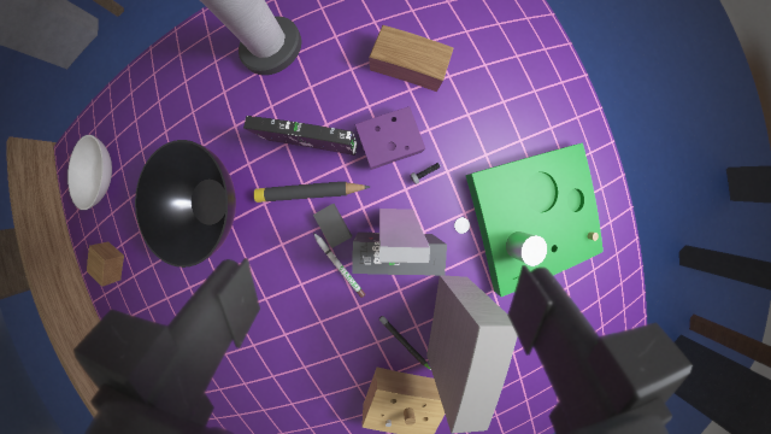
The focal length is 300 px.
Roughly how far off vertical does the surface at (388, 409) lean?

90°

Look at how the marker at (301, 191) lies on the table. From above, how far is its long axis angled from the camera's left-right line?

3°

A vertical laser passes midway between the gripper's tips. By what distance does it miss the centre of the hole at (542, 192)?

21.6 centimeters

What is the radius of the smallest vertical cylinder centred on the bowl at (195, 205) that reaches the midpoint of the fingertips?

23.9 centimeters

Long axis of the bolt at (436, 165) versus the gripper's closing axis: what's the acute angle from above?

31°

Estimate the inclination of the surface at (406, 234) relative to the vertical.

12°

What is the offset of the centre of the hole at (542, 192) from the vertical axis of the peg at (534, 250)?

7.7 centimeters

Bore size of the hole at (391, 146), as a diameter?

1.1 centimeters

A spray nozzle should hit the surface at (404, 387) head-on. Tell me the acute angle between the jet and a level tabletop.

0°

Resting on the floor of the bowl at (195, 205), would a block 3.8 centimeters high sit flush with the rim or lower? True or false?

true

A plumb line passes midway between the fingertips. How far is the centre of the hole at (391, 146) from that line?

8.6 centimeters

